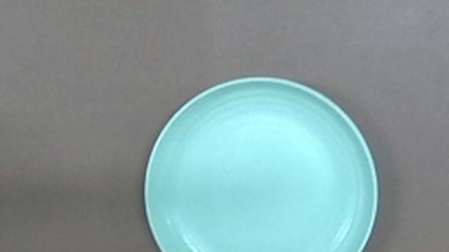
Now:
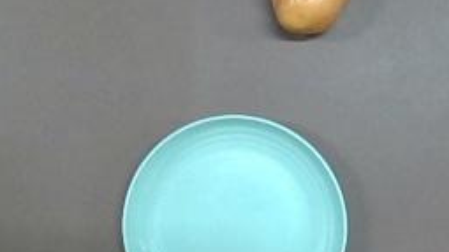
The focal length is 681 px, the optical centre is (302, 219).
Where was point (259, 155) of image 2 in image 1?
[283, 119]
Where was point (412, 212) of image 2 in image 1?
[444, 171]
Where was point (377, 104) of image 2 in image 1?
[405, 59]
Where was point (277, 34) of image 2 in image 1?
out of view
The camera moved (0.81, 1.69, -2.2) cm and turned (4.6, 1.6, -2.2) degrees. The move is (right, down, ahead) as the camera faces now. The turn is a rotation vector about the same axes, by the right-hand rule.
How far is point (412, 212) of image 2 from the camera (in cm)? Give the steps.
Match in image 1: (444, 171)
Lens distortion: small
With the camera's turn undone = (444, 171) rotated by (-4.6, -1.6, 2.2) degrees = (425, 231)
Disparity in y = 231 - 212 = 19 px
Pixels from centre = 231 - 219 = 12 px
Depth = (focal length * move down - pixels from centre * move ahead) / disparity = (681 * 1.69 - 12 * (-2.2)) / 19 = (1150.89 - (-26.4)) / 19 = 1177.29 / 19 = 62.0 cm
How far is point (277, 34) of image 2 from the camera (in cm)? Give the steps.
Match in image 1: out of view, so can't triangulate
Estimated depth ~ 60.3 cm
